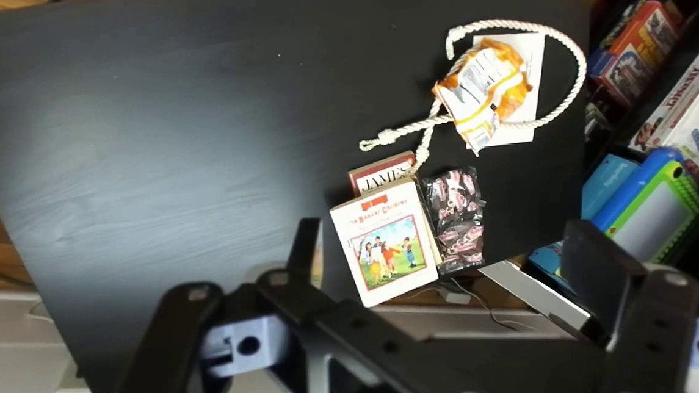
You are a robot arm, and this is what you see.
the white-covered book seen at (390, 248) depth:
28.0 in
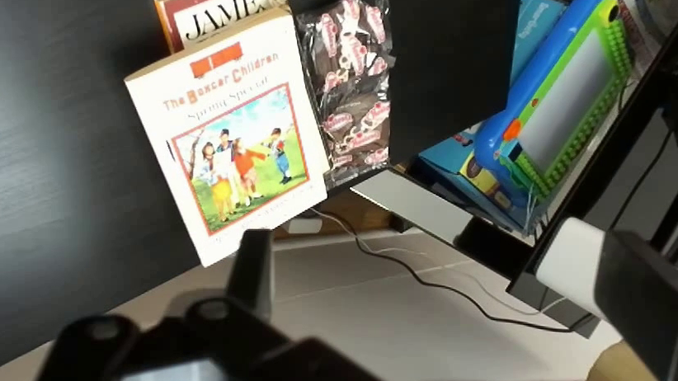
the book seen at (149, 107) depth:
17.2 in
